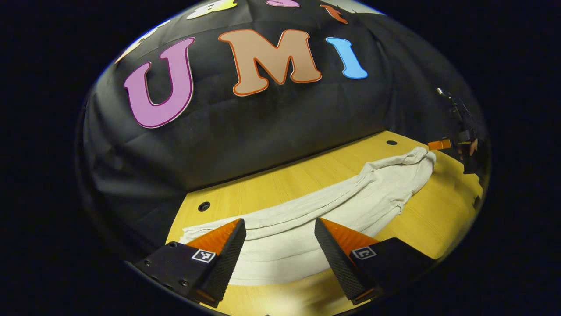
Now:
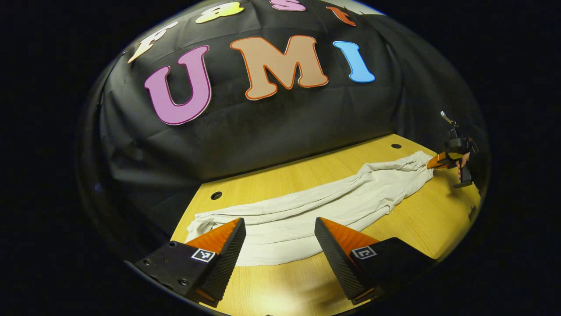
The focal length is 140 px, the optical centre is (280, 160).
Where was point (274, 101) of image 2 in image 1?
[264, 98]
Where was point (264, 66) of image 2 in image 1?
[255, 59]
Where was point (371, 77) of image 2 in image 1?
[364, 73]
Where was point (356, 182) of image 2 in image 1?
[361, 183]
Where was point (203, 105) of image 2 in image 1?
[183, 103]
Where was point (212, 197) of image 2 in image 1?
[199, 208]
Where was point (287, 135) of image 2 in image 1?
[279, 136]
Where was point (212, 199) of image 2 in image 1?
[200, 210]
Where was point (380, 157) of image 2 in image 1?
[378, 154]
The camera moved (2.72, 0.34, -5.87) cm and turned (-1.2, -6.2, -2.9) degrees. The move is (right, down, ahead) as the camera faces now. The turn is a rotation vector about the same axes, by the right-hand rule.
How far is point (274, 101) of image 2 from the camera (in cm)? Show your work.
In image 1: (264, 98)
Lens distortion: too large to triangulate
Depth by eye ≈ 46.3 cm
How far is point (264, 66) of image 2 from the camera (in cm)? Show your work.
In image 1: (255, 59)
Lens distortion: too large to triangulate
Depth by eye ≈ 37.8 cm
